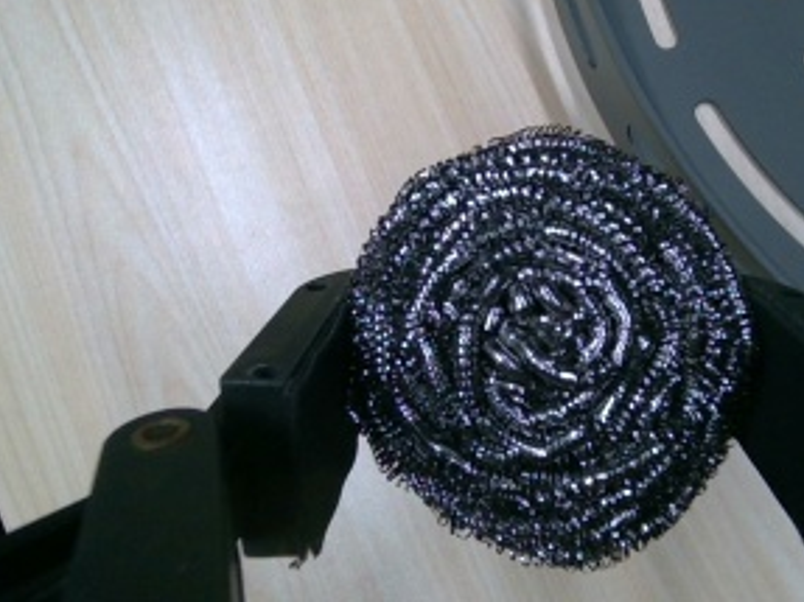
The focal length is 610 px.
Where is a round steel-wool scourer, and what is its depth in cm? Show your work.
Location: (553, 312)
Opposite edges: (365, 247), (726, 444)
Span in the image = √((726 - 365)² + (444 - 247)²) = 411 px
Physical span ≈ 5.6 cm
Depth = focal length · physical span / span in the image = 610 · 5.6 / 411 = 8.3 cm
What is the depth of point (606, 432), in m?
0.079
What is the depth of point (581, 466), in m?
0.079
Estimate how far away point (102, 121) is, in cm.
20.4
